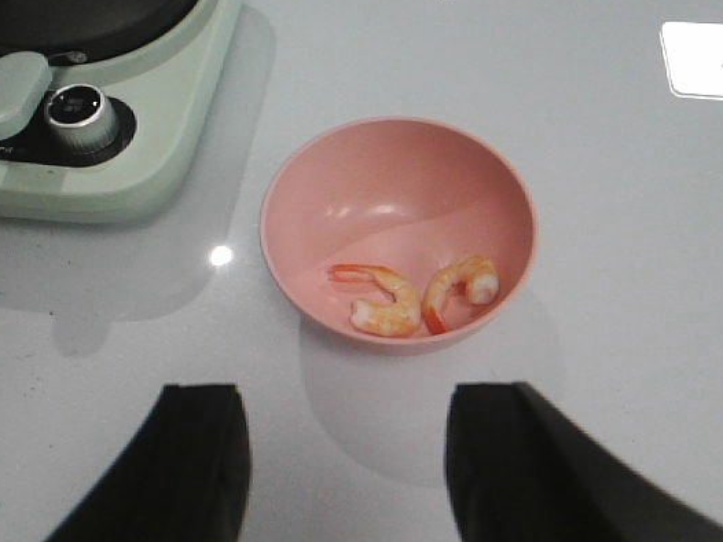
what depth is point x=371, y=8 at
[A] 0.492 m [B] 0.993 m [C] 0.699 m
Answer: A
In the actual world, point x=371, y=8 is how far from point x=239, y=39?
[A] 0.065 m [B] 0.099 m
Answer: B
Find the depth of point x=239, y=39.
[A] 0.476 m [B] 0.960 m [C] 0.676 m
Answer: A
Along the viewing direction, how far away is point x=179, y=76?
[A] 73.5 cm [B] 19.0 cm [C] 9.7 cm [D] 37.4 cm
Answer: D
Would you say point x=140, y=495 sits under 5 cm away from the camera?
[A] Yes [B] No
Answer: B
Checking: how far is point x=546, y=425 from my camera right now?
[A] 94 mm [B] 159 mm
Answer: A
